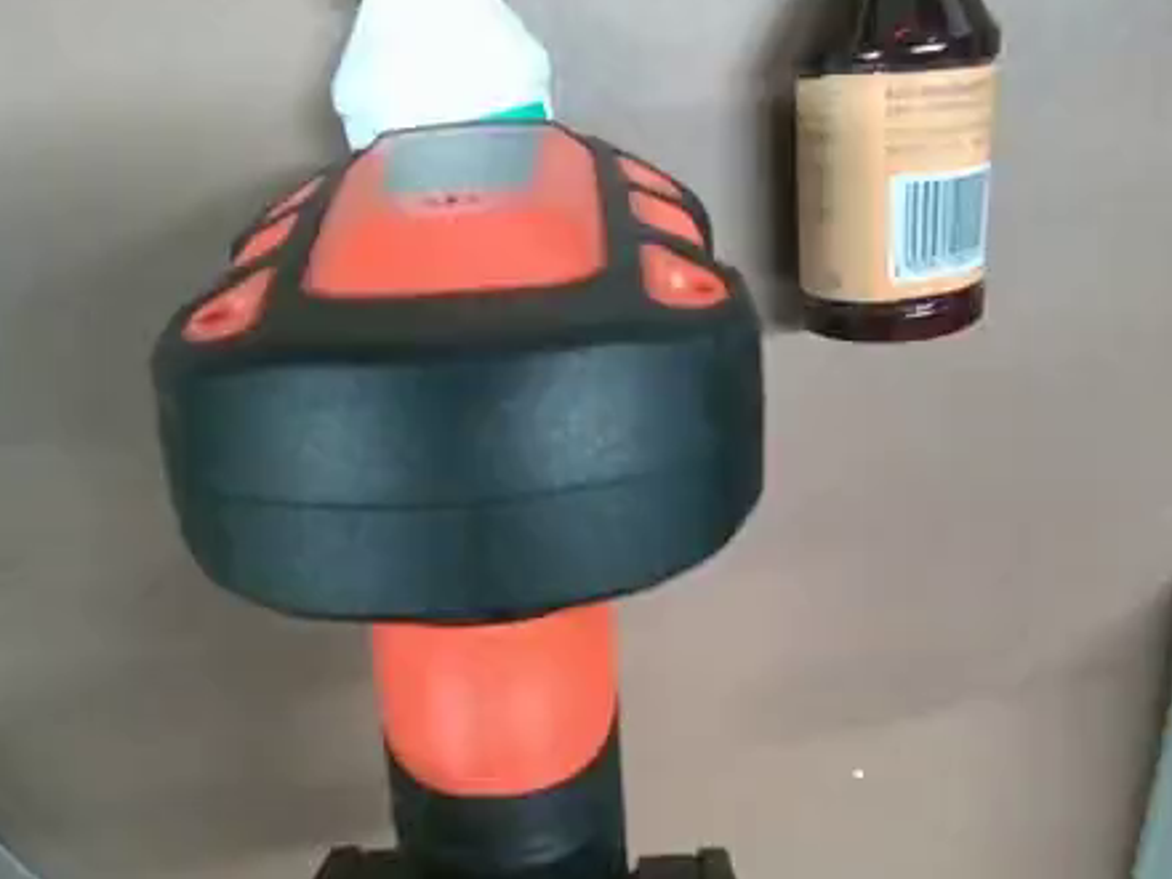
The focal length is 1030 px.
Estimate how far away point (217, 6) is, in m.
0.220
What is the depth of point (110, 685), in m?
0.293
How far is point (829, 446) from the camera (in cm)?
29.2
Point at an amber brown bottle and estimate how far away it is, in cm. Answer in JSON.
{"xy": [893, 150], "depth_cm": 21.8}
